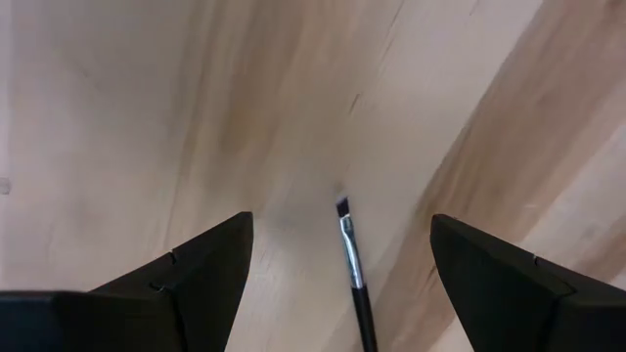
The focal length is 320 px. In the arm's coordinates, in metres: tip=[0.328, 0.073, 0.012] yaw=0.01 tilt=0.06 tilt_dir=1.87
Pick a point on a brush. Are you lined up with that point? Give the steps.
Brush: at (354, 279)
Where the gripper would land: (343, 228)
Error right in the picture: about 0.005 m
Error up in the picture: about -0.023 m
Picture right, in the arm's axes = (cos(yaw), sin(yaw)) = (cos(0.01), sin(0.01)) = (1.000, 0.010)
Picture up, in the arm's axes = (-sin(yaw), cos(yaw)) = (-0.010, 1.000)
Move = error right * picture right + error up * picture up = 0.005 * (1.000, 0.010) + (-0.023) * (-0.010, 1.000) = (0.005, -0.023) m
Target = tip + move = (0.328, 0.073) + (0.005, -0.023) = (0.333, 0.050) m
Distance to move = sqrt(0.005^2 + (-0.023)^2) = 0.024 m
Lined up (within 0.02 m)? 0.024 >= 0.02, so no
